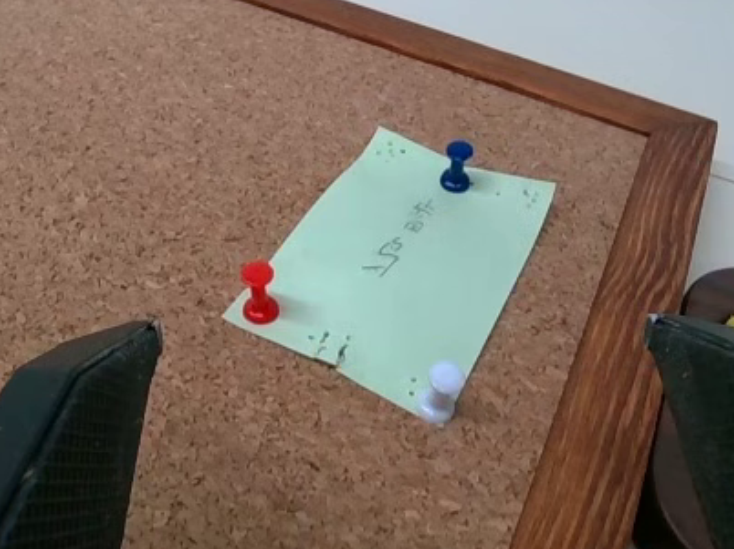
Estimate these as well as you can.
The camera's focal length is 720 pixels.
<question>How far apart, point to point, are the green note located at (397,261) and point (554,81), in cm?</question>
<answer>10.7 cm</answer>
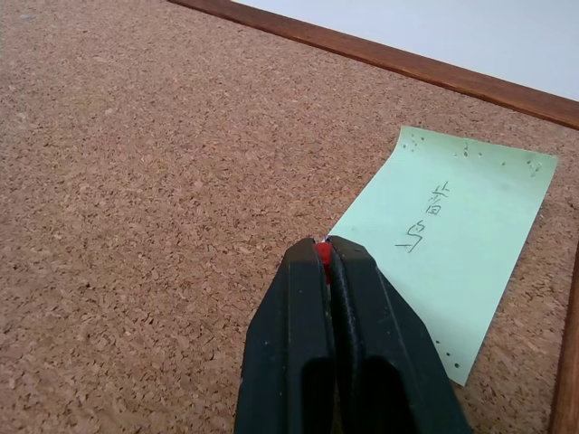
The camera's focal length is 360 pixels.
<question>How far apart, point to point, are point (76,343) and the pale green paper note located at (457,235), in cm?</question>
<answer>11.8 cm</answer>
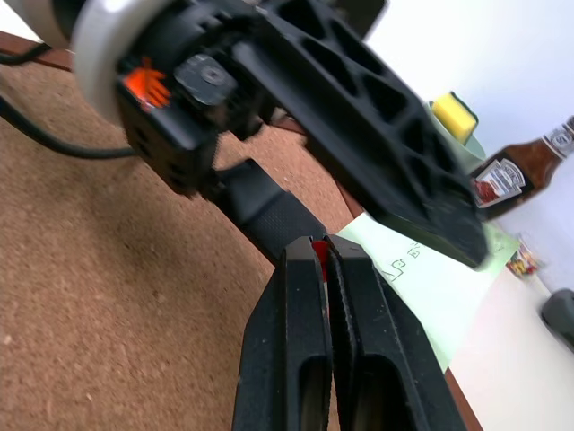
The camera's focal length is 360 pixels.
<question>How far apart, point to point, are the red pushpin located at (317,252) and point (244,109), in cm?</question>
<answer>5.1 cm</answer>
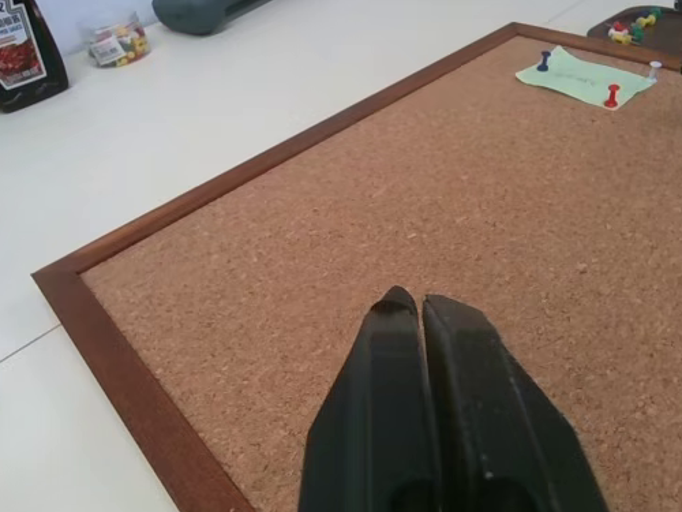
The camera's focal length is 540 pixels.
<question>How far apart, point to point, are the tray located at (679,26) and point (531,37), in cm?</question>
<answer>11.7 cm</answer>
